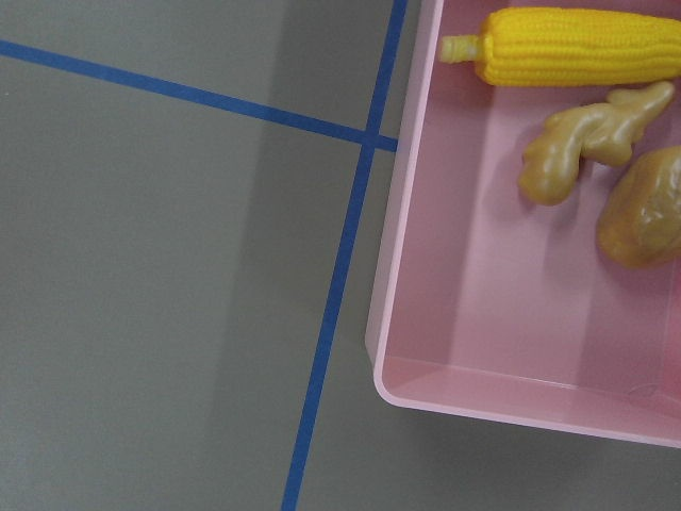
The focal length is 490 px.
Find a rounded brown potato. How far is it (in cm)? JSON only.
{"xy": [644, 208], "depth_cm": 32.2}
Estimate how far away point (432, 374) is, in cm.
32.2
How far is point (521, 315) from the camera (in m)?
0.355
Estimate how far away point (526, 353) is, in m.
0.354
